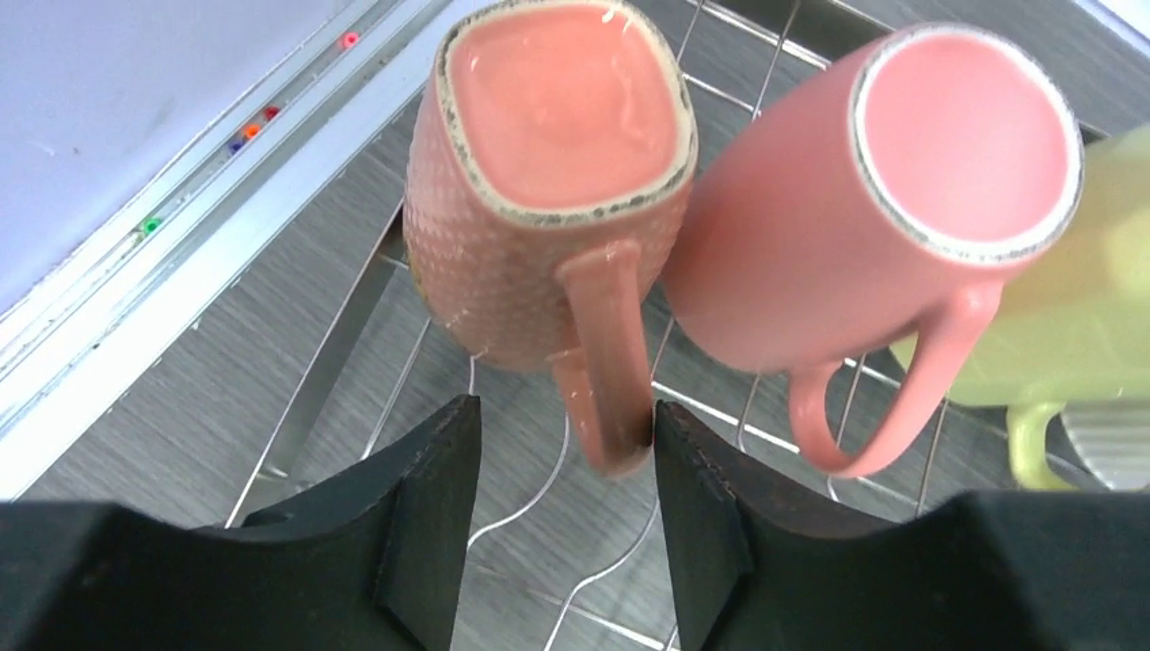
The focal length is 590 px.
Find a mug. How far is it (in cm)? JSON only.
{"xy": [888, 195], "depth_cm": 12.1}
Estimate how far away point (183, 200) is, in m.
0.26
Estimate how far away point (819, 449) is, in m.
0.19
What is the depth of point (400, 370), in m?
0.25
